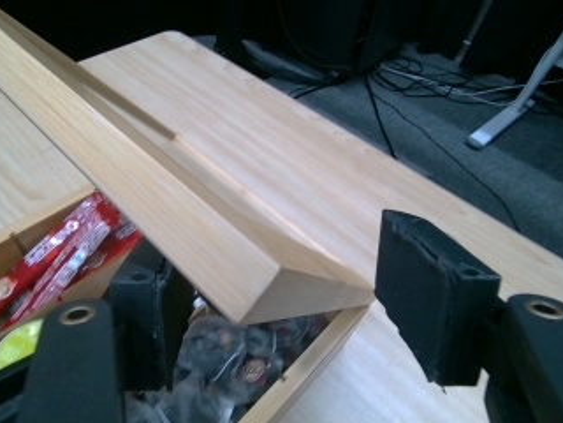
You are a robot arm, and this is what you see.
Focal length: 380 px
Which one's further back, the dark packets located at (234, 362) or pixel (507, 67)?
Looks like pixel (507, 67).

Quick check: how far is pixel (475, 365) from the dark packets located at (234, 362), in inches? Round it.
They're about 8 inches apart.

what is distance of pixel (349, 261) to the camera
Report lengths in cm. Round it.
38 centimeters or so.

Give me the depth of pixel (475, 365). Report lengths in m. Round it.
0.08 meters from the camera.

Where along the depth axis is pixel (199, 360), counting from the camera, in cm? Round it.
Pixel (199, 360) sits about 24 centimeters away.

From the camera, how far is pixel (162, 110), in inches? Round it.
I'd estimate 20 inches.

